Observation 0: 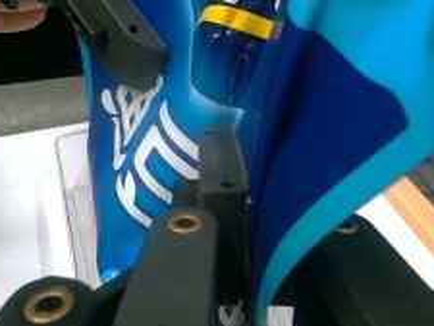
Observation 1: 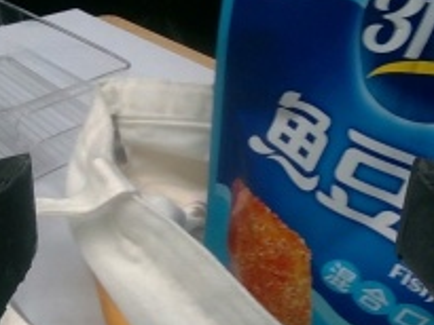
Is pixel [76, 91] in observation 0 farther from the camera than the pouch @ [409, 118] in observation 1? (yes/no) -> yes
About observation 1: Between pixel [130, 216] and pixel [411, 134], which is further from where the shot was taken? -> pixel [130, 216]
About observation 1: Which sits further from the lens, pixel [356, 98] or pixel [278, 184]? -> pixel [278, 184]
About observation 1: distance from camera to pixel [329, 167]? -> 204 mm
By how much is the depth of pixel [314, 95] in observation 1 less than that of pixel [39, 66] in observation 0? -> 1076 mm
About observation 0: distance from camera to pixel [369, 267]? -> 66 mm
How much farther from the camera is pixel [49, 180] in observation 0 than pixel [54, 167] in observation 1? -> 70 mm
